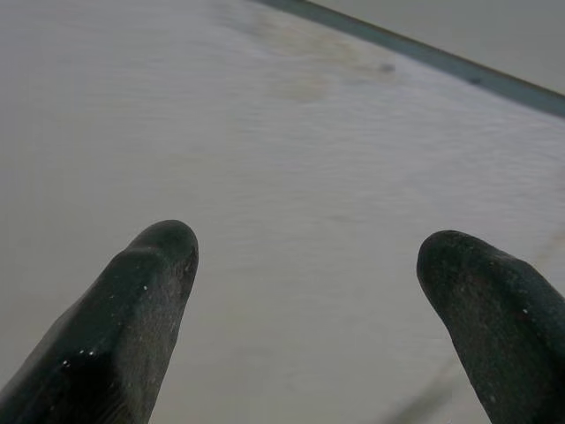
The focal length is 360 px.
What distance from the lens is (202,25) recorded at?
200 millimetres

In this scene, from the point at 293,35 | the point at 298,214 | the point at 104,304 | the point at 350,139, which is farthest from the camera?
the point at 298,214

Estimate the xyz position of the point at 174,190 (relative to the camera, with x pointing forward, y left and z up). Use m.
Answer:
(0.260, 0.081, 0.016)

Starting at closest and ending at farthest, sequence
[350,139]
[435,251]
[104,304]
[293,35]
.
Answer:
[104,304], [435,251], [293,35], [350,139]

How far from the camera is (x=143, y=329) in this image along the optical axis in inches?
2.58

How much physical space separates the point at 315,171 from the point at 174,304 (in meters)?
0.174

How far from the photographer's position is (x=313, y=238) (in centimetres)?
27.5

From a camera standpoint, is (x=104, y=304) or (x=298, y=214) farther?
(x=298, y=214)

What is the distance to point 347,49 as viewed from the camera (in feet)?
0.663

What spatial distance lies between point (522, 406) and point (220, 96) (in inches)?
8.14

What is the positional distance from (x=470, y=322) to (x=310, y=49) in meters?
0.172

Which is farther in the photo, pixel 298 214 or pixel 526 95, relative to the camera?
pixel 298 214

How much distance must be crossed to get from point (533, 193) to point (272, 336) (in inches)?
9.56

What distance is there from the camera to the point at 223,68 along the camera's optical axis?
0.212 m

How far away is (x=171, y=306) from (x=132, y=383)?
0.020 metres

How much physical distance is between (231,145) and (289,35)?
0.250 feet

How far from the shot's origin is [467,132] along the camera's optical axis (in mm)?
223

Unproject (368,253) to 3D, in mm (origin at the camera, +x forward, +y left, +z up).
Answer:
(278, -64, -31)

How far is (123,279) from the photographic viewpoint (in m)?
0.068

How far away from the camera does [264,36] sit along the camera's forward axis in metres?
0.201

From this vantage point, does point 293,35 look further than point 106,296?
Yes

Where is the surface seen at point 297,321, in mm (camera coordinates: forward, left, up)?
(326, -10, -99)

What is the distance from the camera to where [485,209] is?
252 mm
